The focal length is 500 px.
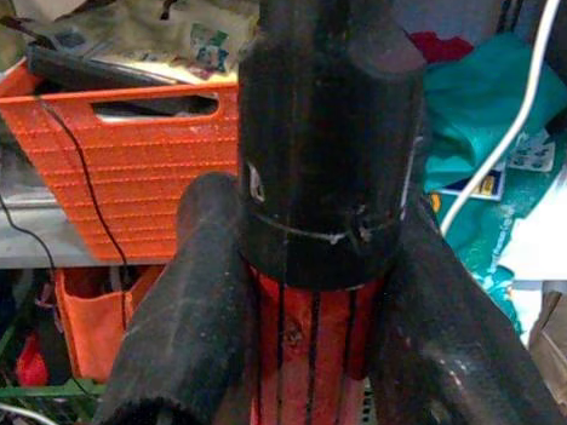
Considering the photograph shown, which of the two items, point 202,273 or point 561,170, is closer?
point 202,273

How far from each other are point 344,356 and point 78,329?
636 mm

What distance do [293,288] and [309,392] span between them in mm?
24

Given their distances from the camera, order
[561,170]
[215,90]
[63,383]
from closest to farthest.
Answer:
[215,90]
[561,170]
[63,383]

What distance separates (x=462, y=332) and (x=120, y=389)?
4.0 centimetres

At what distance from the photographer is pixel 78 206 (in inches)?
18.76

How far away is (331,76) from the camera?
0.053m

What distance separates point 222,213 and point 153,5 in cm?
52.1

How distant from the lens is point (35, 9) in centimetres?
72.3

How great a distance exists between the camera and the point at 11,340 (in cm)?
75.6

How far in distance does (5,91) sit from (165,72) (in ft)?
0.466

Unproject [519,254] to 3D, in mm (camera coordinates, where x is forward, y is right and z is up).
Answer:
(484, 227, -40)

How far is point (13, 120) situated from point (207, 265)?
0.414m

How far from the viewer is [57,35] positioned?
0.471m

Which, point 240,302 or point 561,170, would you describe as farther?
point 561,170

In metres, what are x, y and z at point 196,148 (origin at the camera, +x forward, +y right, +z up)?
(0.423, -0.075, 0.056)

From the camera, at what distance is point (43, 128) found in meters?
0.411

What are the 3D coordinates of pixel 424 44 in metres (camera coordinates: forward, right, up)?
(0.754, 0.217, 0.261)

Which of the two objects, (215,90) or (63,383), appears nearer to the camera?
(215,90)

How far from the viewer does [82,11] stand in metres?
0.531

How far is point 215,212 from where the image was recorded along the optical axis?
7.7cm

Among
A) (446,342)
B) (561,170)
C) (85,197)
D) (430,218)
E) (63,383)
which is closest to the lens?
(446,342)

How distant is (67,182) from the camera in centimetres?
45.2
